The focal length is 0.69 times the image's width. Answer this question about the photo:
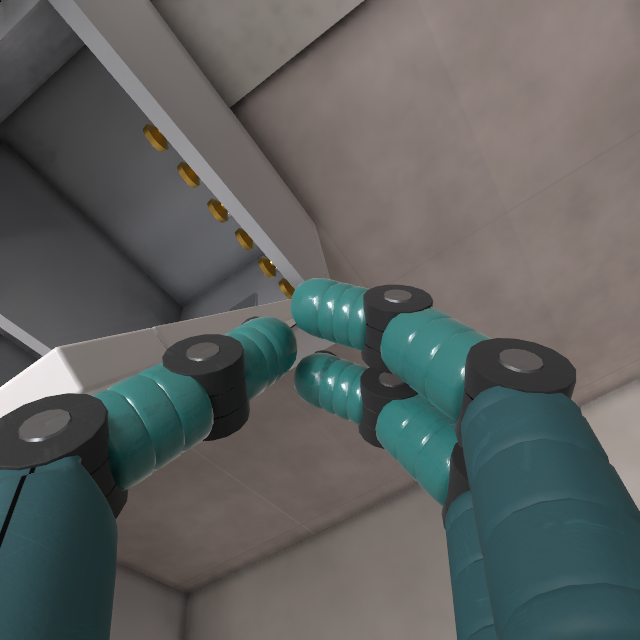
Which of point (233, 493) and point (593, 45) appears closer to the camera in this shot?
point (593, 45)

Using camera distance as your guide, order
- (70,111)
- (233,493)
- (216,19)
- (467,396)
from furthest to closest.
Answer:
1. (233,493)
2. (70,111)
3. (216,19)
4. (467,396)

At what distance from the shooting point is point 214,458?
3.820 feet

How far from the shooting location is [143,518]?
50.24 inches

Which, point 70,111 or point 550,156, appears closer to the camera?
point 70,111

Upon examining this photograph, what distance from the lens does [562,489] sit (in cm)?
5.1

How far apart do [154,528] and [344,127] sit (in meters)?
1.21

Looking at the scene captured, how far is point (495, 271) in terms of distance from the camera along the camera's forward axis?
932 millimetres

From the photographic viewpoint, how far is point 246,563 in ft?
4.87

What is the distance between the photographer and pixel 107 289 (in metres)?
0.70

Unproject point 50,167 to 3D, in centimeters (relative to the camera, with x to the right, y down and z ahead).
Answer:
(-42.3, -23.9, 70.3)

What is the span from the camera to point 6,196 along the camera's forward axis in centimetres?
61.8

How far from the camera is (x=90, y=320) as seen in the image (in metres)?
0.63

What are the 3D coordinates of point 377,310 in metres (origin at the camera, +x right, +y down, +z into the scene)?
(0.013, -0.002, 0.099)

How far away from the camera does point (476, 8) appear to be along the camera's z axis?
659 mm

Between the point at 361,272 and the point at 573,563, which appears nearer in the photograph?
the point at 573,563

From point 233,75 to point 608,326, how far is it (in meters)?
0.98

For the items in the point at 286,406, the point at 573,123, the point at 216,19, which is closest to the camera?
the point at 216,19

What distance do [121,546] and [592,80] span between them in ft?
5.29

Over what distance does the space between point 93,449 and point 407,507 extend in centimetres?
137.3

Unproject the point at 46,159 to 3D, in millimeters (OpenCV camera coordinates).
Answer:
(-424, -249, 696)

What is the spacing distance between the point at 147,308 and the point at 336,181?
0.39 m

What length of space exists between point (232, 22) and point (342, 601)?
4.430 feet
